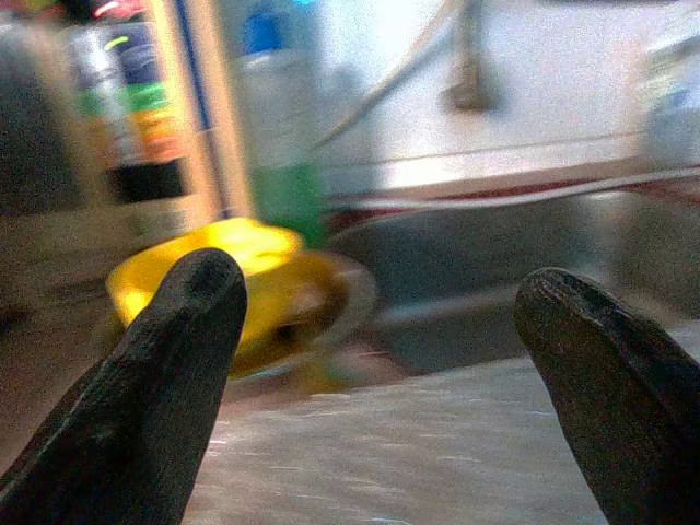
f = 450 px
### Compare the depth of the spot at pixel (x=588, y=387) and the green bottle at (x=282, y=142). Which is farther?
the green bottle at (x=282, y=142)

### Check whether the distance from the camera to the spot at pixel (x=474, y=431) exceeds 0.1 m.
yes

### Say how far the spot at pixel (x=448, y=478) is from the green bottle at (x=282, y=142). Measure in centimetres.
29.4 cm

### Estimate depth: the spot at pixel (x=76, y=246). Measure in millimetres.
339 mm

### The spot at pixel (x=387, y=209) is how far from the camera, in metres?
0.528 m

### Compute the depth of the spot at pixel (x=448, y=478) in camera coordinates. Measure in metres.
0.166 m

